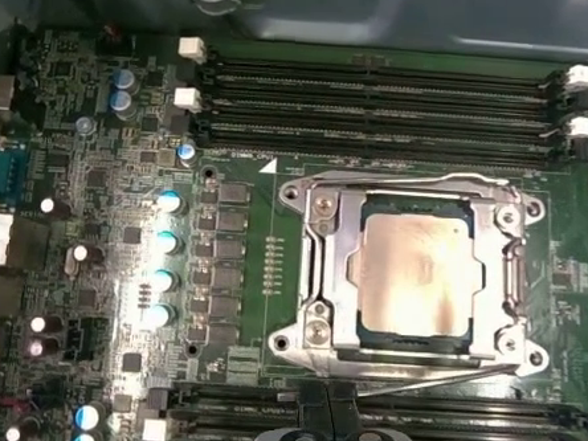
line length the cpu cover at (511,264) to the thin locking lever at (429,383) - 5.3 cm
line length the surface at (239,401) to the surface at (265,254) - 5.3 cm
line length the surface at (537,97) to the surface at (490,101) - 1.9 cm
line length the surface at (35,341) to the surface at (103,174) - 6.4 cm
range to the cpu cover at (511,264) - 19.4 cm
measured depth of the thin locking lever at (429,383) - 19.1 cm
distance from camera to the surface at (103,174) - 20.0 cm
